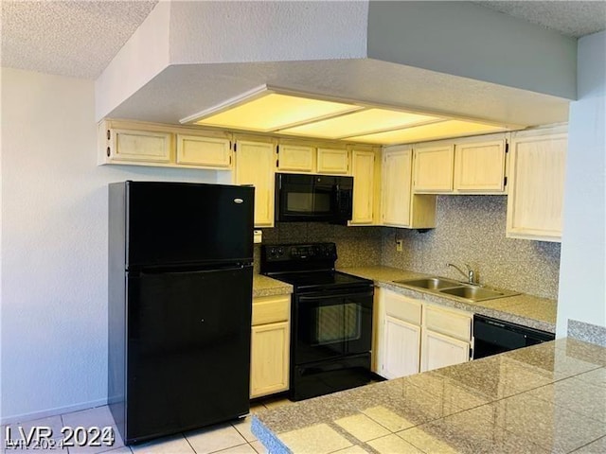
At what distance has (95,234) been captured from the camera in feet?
10.5

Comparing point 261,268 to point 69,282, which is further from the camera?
point 261,268

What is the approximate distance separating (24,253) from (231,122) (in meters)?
1.60

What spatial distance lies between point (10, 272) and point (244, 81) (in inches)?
83.5

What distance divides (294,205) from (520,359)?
2.05 m

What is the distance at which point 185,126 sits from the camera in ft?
10.3

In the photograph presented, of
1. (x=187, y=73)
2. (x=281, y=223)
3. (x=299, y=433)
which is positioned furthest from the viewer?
(x=281, y=223)

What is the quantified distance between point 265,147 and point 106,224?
1.28m

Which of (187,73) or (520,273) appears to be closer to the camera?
(187,73)

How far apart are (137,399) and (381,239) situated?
2.63m

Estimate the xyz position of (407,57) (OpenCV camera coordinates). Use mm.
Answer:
(358, -582, 1556)

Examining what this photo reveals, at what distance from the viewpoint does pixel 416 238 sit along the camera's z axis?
13.4ft

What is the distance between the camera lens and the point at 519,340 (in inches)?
102

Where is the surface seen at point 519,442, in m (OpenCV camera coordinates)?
(0.60, 0.60, 1.26)

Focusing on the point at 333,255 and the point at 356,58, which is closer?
the point at 356,58

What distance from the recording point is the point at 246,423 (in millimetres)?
3080

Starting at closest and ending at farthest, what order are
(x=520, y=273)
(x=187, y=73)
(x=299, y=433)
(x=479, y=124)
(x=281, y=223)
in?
(x=299, y=433)
(x=187, y=73)
(x=479, y=124)
(x=520, y=273)
(x=281, y=223)

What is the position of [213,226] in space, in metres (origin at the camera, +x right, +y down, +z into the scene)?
(-0.56, 0.00, 2.83)

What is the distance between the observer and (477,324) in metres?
2.84

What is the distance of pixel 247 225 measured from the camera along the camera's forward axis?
2971 mm

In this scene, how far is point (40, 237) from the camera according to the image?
3004mm

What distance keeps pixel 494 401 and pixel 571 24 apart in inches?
62.2

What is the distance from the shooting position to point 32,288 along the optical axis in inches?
118
